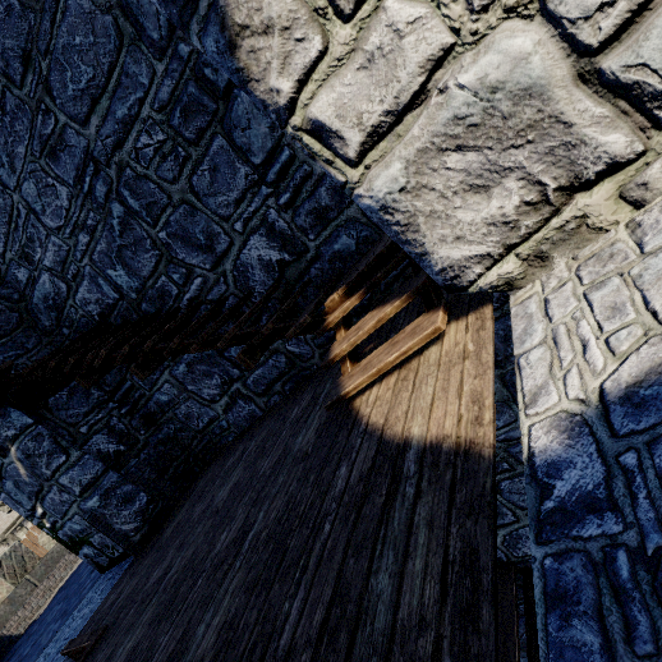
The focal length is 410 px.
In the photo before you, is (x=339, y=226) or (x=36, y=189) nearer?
(x=339, y=226)

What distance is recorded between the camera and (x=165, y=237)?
15.8 ft

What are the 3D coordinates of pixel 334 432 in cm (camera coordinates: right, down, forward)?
(2, 74, 294)

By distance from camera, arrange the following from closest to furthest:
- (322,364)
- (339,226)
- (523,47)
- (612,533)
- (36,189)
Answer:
1. (612,533)
2. (523,47)
3. (322,364)
4. (339,226)
5. (36,189)

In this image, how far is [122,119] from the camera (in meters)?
4.22

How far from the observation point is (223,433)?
255 inches

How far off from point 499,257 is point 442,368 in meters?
0.67

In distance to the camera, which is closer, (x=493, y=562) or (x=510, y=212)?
(x=493, y=562)

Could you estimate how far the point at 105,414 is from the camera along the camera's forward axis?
21.1 ft

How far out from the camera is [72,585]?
33.5 feet

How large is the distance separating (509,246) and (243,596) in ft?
7.67

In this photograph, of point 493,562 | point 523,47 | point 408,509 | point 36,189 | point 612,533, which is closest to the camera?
point 612,533

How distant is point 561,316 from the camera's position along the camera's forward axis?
5.85 ft

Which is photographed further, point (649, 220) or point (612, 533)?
point (649, 220)

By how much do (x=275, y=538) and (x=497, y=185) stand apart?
2.29 m

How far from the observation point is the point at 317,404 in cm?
387

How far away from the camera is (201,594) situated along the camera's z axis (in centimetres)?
270

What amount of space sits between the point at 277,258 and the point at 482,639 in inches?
155

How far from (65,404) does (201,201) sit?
404cm

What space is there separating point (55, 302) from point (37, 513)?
336 centimetres

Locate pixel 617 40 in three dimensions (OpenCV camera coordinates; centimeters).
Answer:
(112, -114, 163)

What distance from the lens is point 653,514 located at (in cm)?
93

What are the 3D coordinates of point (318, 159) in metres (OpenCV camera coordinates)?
(-0.07, -0.95, 2.27)
